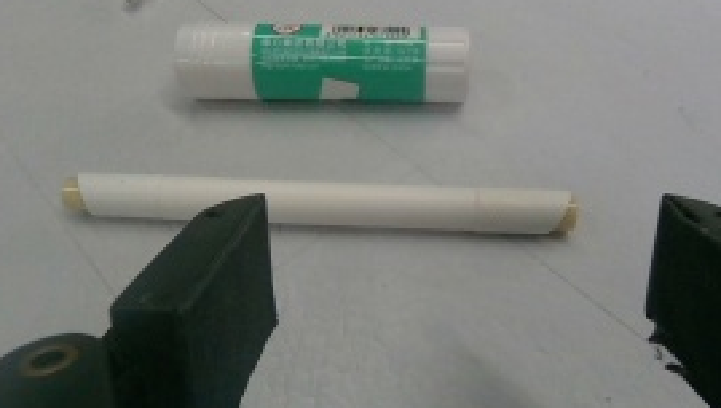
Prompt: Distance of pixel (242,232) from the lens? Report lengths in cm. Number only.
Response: 8.9

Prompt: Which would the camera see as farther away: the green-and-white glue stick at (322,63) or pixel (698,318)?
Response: green-and-white glue stick at (322,63)

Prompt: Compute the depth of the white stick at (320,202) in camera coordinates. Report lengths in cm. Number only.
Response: 17.0

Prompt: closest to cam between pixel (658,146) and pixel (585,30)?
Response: pixel (658,146)

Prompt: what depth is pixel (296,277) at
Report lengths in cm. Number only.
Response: 16.5

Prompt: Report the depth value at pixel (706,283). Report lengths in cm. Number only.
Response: 8.0

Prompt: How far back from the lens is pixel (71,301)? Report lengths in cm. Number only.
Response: 16.4

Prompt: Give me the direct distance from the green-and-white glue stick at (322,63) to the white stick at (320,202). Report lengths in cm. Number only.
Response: 5.1

